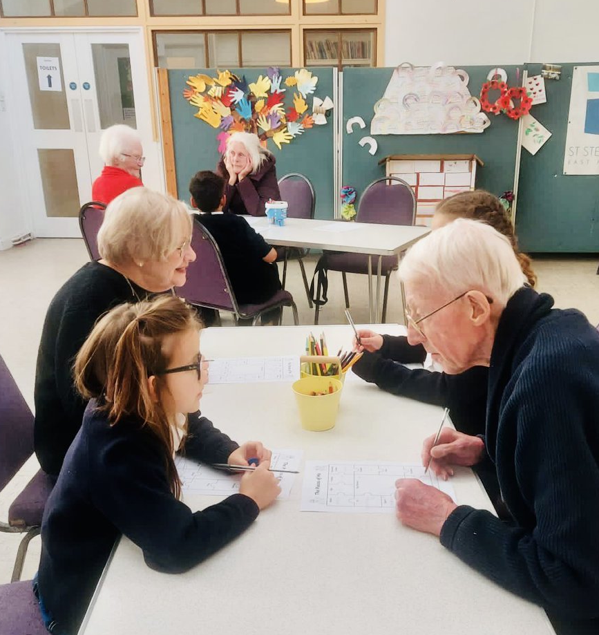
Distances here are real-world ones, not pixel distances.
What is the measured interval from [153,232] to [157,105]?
503 centimetres

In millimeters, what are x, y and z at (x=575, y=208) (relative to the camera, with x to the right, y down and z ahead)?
(2533, -1000, 5150)

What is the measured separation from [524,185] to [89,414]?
5.04m

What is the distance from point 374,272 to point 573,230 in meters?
2.43

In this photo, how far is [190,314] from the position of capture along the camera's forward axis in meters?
1.04

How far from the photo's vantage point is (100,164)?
6.14 metres

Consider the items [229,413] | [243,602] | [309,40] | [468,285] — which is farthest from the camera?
[309,40]

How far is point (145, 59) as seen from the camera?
19.4ft

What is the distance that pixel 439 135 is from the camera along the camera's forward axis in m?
5.08

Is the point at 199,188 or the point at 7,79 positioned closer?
the point at 199,188

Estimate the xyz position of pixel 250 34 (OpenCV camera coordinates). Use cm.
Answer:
(-51, -296, 587)

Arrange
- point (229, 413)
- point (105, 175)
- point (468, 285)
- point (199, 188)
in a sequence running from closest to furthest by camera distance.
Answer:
point (468, 285) < point (229, 413) < point (199, 188) < point (105, 175)

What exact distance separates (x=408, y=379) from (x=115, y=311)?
0.69m

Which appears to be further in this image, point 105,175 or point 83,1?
point 83,1

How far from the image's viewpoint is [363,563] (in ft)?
2.83

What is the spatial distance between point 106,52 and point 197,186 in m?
4.09

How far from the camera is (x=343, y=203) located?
208 inches

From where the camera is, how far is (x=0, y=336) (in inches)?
147

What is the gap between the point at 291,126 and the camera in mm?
5176

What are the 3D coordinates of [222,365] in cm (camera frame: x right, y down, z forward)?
(-20, 13, 155)

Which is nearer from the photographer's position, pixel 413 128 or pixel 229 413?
pixel 229 413

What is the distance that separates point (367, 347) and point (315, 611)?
788 mm

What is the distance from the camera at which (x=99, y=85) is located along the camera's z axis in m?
5.97
